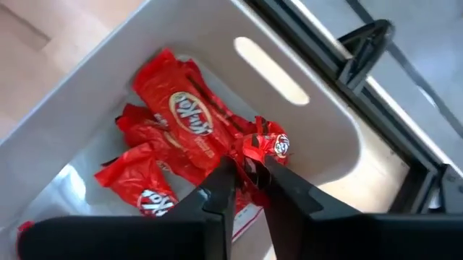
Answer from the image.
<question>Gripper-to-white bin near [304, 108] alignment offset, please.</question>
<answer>Right 3.6 centimeters / up 1.5 centimeters</answer>
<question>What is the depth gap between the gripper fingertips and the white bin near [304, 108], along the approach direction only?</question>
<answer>4.9 centimeters</answer>
